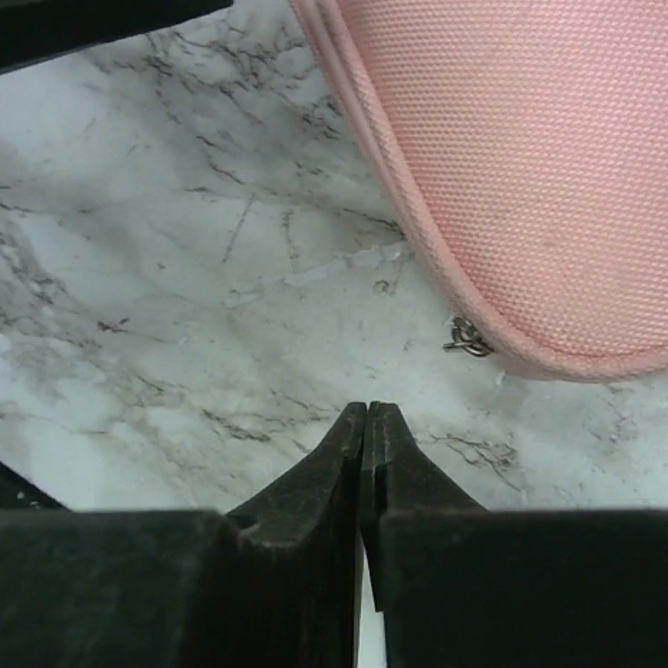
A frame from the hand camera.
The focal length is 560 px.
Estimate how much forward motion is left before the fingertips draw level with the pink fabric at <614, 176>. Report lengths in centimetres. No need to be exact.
2 cm

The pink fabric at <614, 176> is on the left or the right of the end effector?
right

